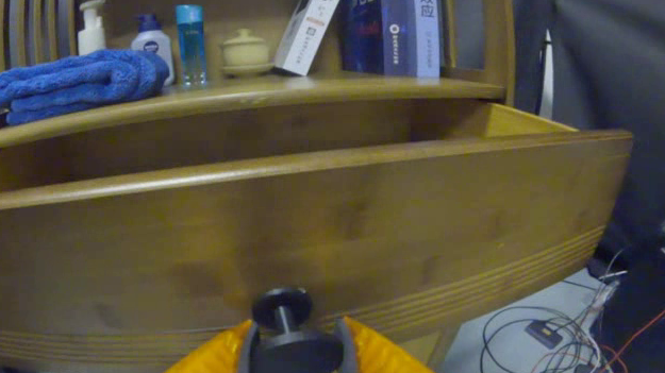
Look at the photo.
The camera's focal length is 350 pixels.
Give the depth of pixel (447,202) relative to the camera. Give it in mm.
163mm
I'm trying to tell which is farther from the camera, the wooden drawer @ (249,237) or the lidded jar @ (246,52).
the lidded jar
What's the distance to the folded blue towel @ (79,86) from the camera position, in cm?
24.3cm
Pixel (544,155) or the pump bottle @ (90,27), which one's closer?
pixel (544,155)
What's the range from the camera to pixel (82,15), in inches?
15.7in
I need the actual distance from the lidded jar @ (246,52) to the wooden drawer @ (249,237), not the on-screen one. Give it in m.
0.398m
